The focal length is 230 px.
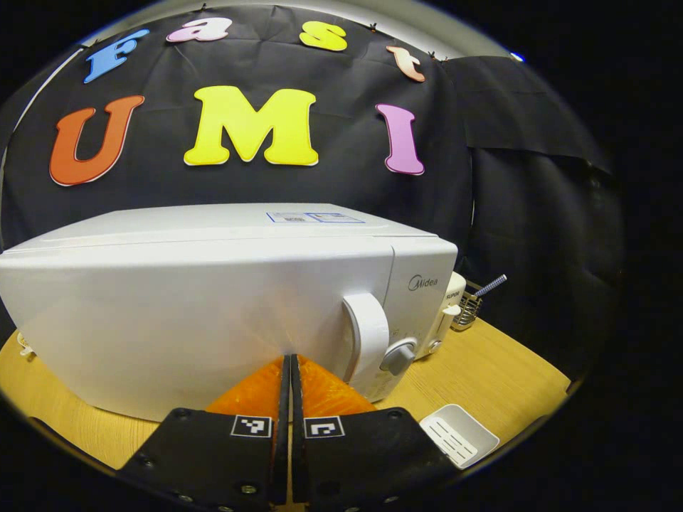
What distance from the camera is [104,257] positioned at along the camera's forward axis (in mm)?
68

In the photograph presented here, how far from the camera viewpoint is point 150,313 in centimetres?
8.6

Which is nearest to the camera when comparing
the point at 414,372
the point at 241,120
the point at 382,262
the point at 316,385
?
the point at 316,385

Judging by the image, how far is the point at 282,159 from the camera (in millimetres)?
515

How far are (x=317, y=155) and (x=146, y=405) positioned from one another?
657mm

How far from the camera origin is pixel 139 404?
0.092 meters

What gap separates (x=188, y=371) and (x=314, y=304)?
0.100m

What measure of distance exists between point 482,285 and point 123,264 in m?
0.997

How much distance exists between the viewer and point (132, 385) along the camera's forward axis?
0.285ft

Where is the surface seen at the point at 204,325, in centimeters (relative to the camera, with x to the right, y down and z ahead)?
(-7.3, 4.3, 10.2)

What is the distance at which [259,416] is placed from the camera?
6.9 cm

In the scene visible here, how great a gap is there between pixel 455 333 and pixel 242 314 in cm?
46.0

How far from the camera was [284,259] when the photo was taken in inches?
4.38

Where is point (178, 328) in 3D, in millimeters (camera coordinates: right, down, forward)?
(-87, 47, 95)

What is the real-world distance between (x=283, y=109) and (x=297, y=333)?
0.619 meters

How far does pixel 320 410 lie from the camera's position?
0.256ft

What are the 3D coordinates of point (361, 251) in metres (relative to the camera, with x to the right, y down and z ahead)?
(0.011, -0.003, 0.131)

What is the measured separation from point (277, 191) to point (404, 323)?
481 mm

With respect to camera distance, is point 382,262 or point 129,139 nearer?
point 382,262

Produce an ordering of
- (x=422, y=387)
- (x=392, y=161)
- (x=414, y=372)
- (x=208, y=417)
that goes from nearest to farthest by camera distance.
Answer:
(x=208, y=417) → (x=422, y=387) → (x=414, y=372) → (x=392, y=161)

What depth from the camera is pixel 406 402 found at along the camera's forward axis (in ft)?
0.804

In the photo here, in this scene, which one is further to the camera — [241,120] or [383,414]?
[241,120]

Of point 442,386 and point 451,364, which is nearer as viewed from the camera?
point 442,386
